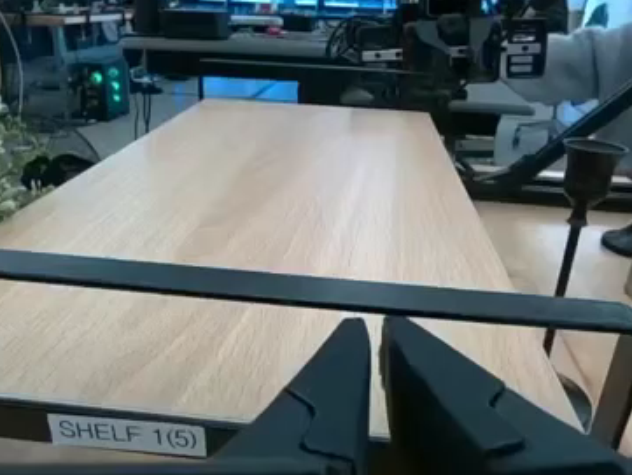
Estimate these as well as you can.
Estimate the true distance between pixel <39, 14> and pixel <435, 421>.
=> That's roughly 3.776 meters.
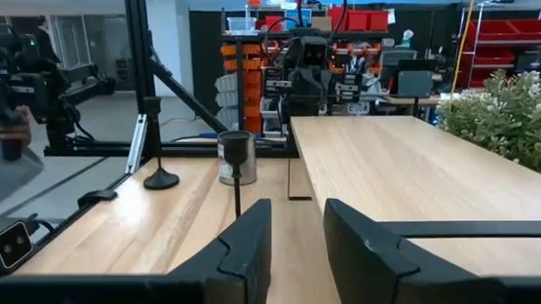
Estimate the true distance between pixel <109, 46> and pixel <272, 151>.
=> That's roughly 4.622 meters.
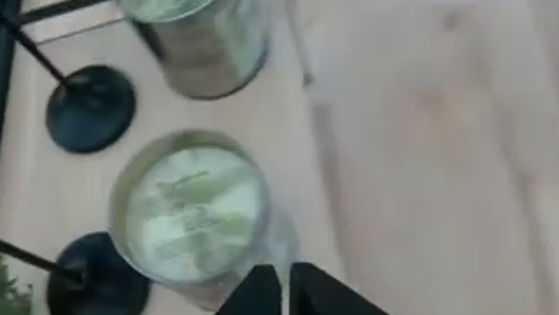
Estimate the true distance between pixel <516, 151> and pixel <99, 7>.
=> That's roughly 0.360 meters.
